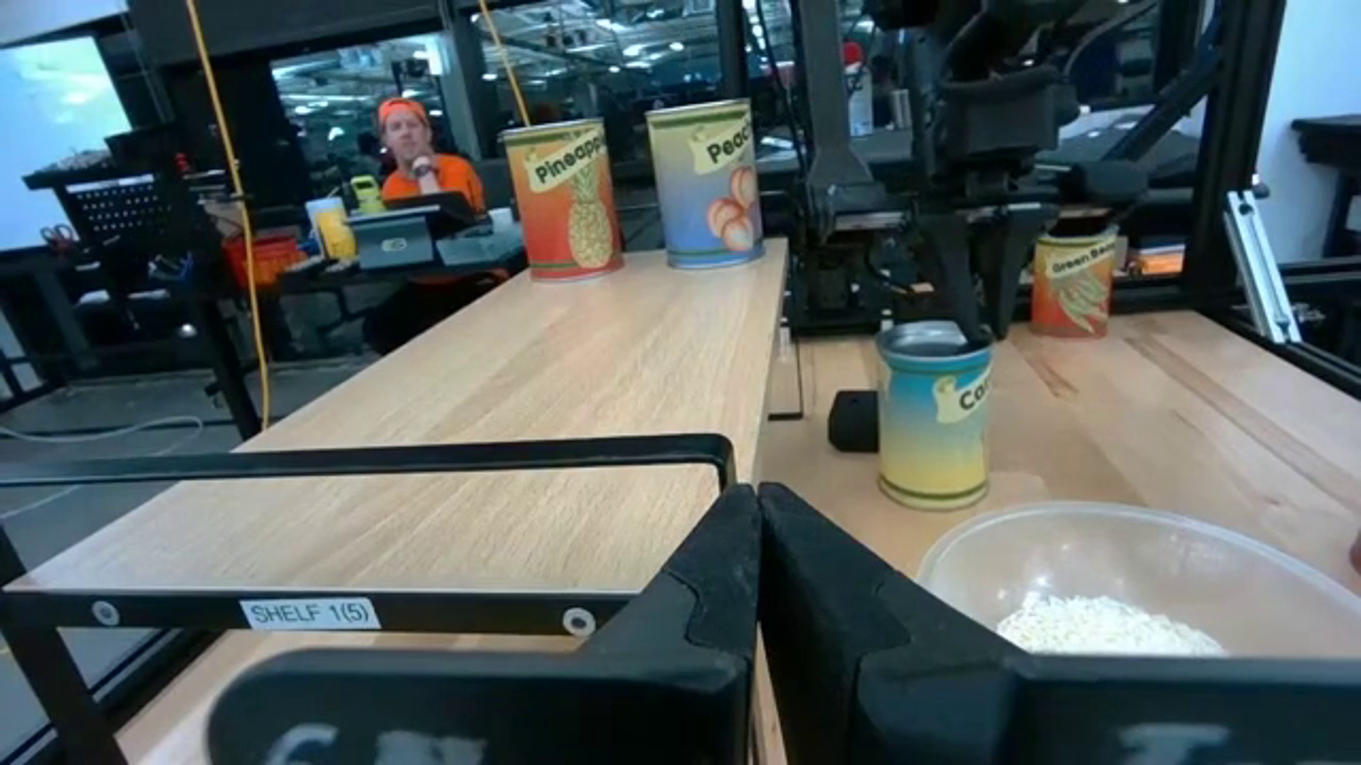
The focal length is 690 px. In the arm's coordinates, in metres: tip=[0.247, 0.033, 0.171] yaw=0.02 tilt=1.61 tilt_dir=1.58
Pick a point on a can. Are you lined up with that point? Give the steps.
Can: pixel (702, 137)
Going straight down, the gripper lands at: (764, 674)
Gap right in the picture ≈ 0.007 m, ignoring height (the point only appears left of the landing spot because of the viewpoint)
Gap up in the picture ≈ 0.345 m
Picture right, in the arm's axes = (cos(yaw), sin(yaw)) = (cos(0.02), sin(0.02)) = (1.000, 0.020)
Picture up, in the arm's axes = (-sin(yaw), cos(yaw)) = (-0.020, 1.000)
Move = gap right * picture right + gap up * picture up = 0.007 * (1.000, 0.020) + 0.345 * (-0.020, 1.000) = (0.000, 0.345) m
Target = tip + move = (0.247, 0.033) + (0.000, 0.345) = (0.247, 0.378) m
Distance to move = sqrt(0.000^2 + 0.345^2) = 0.345 m
Lined up (within 0.02 m)? 0.345 >= 0.02, so no
